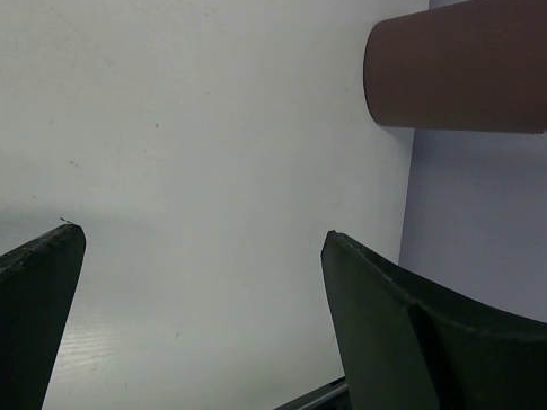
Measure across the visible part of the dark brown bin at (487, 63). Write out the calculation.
True span ≈ 15.8 cm
Edge pixels: (471, 1), (471, 130)
Span in the image = 130 - 1 = 129 px
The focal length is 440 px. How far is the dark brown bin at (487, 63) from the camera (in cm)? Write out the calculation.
Distance = focal length · true span / span in the image = 440 · 15.8 / 129 = 53.9 cm
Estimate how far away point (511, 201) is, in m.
0.73
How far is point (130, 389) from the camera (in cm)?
34.2
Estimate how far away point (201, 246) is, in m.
0.39
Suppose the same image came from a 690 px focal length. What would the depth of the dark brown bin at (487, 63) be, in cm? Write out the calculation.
Distance = focal length · true span / span in the image = 690 · 15.8 / 129 = 84.5 cm
